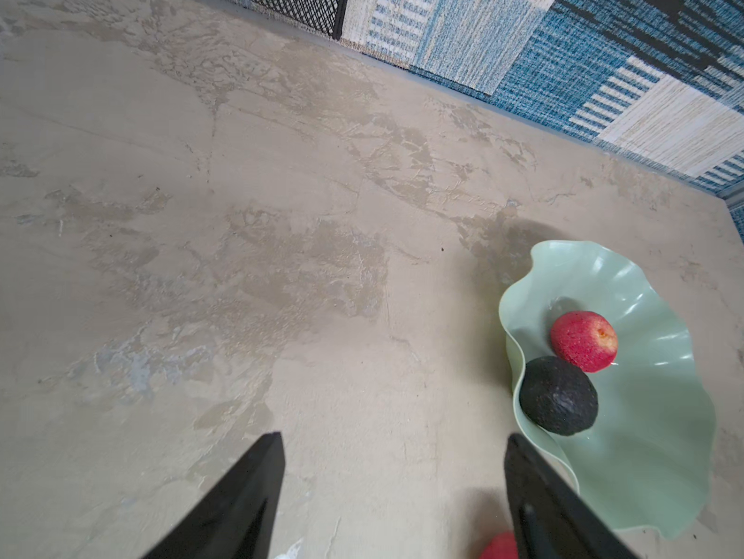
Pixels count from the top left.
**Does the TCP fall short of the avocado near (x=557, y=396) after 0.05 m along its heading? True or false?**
True

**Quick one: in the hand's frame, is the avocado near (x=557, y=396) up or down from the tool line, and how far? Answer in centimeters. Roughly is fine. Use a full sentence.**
The up/down offset of the avocado near (x=557, y=396) from the tool axis, in the gripper frame, is 10 cm down.

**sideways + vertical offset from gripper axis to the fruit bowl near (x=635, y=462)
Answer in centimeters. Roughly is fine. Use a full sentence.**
In gripper coordinates, pointing the fingers straight at the fruit bowl near (x=635, y=462) calls for a shift of 22 cm right and 18 cm down.

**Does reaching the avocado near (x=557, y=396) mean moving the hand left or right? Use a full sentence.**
From the hand's current position, the avocado near (x=557, y=396) is to the right.

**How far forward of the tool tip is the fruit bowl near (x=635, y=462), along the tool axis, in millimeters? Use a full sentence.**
The forward offset of the fruit bowl near (x=635, y=462) from the gripper's fingertips along the gripper's axis is 116 mm.

